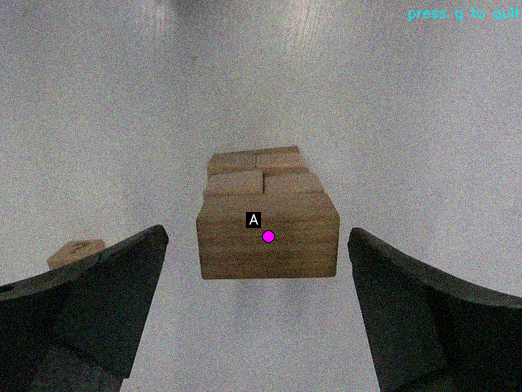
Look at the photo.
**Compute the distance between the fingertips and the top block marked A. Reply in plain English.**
Straight-line range from the fingertips to the top block marked A: 1.8 cm.

